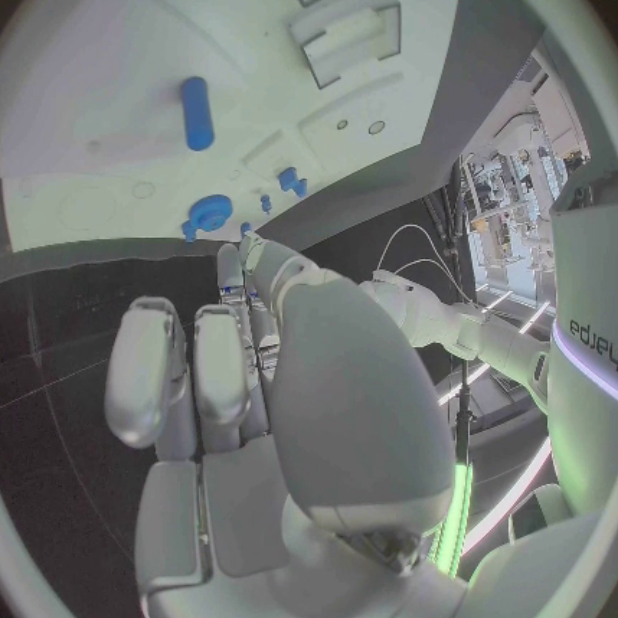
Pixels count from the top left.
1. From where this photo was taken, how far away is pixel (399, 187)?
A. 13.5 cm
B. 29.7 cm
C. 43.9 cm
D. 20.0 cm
C
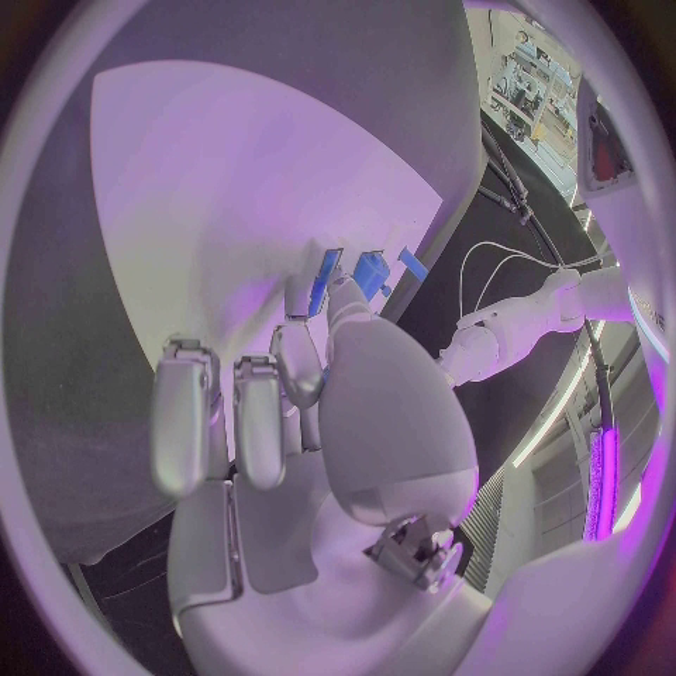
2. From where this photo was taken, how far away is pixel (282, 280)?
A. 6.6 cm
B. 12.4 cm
B
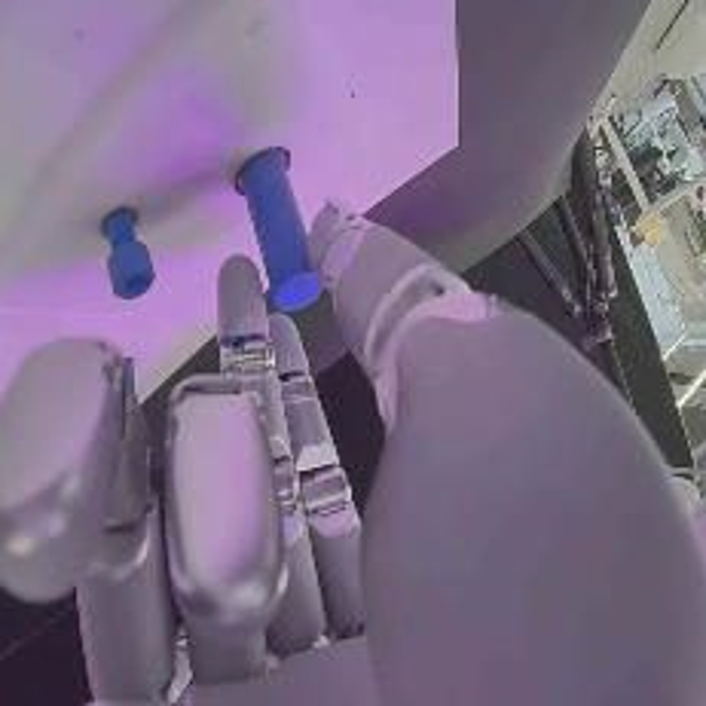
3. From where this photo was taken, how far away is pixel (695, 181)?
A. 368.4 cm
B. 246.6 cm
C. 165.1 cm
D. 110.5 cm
B
